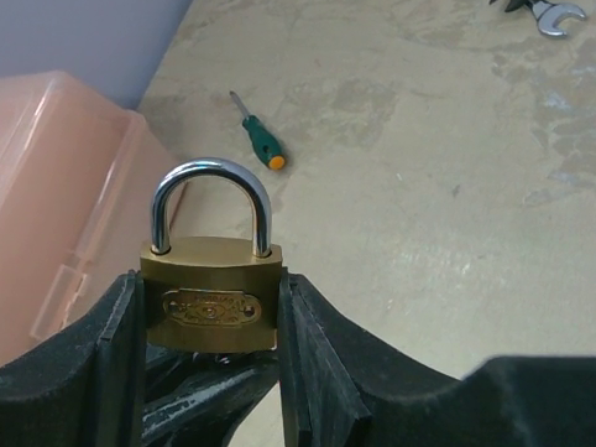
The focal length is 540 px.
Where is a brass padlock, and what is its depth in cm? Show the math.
Location: (210, 274)
Endpoints: (212, 159), (212, 352)
Size in the image = 352 − 159 = 193 px
Real size ≈ 4.9 cm
Depth = focal length × real size ÷ size in the image = 540 × 4.9 ÷ 193 = 13.7 cm
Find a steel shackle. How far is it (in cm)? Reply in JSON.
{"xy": [203, 167], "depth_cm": 13.0}
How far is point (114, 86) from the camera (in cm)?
79.2
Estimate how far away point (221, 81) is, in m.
0.710
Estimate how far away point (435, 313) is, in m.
0.418
